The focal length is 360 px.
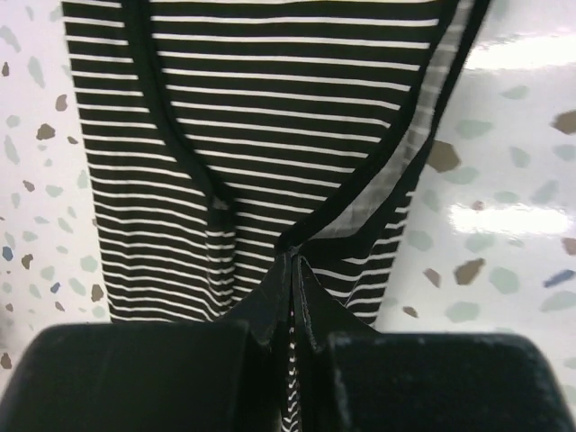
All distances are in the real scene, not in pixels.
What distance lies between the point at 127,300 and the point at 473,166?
0.260 meters

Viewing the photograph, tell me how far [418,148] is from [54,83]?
9.48 inches

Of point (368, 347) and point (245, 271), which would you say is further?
point (245, 271)

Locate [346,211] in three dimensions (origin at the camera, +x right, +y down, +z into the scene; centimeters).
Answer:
(3.0, -0.6, 20.4)

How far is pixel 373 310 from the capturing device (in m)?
0.224

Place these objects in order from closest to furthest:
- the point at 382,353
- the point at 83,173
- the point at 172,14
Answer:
the point at 382,353, the point at 172,14, the point at 83,173

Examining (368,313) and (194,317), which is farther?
(194,317)

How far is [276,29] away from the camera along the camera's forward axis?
0.183 meters

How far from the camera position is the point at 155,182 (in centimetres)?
23.5

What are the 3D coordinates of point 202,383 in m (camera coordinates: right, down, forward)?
(-0.008, 0.014, 0.030)

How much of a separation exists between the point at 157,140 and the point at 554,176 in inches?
8.89

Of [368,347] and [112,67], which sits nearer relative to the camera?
[368,347]

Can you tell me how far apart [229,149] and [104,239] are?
0.407 feet

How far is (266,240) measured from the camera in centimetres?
22.9

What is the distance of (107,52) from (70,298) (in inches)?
8.48

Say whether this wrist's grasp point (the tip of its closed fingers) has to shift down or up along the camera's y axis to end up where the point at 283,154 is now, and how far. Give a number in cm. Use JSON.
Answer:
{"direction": "up", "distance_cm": 5.7}

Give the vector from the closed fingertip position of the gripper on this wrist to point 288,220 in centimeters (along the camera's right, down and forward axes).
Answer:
(-0.3, -1.8, 7.1)

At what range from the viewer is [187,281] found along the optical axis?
0.259 m

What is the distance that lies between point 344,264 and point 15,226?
11.11 inches

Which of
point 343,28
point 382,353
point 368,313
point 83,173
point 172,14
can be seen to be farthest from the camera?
point 83,173

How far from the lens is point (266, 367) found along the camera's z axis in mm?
48

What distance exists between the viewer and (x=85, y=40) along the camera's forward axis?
205 millimetres

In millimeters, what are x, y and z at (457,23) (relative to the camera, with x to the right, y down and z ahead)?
(75, -92, 163)

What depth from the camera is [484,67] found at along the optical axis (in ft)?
0.554

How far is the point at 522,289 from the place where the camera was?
0.200 m

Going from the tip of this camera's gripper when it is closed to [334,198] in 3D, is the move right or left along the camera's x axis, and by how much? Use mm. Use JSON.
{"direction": "right", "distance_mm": 24}

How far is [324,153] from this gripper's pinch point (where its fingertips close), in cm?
7.8
